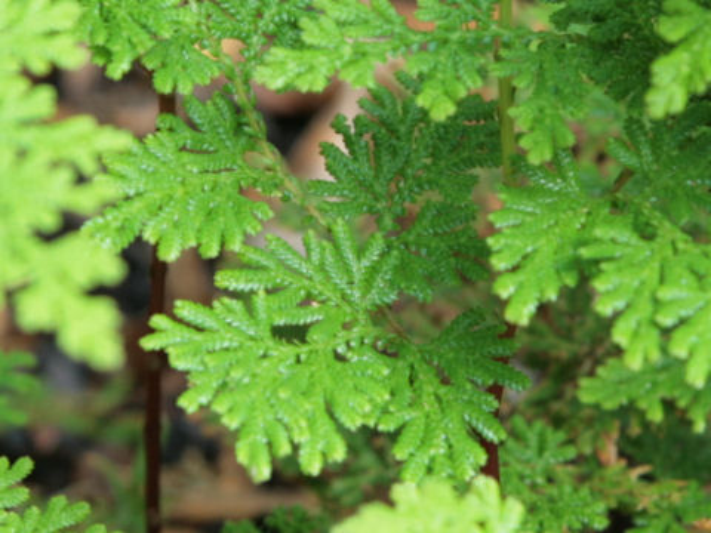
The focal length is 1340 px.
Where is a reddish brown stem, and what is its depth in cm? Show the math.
Pixel: (489, 444)
Opposite edges: (489, 475), (507, 324)
Size in the image = sqrt((507 - 489)^2 + (475 - 324)^2) = 152 px
True size ≈ 3.0 cm
Depth = focal length * true size / size in the image = 1340 * 3.0 / 152 = 26.4 cm
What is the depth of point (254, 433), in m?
0.224
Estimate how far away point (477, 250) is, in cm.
26.2
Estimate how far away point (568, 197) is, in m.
0.238
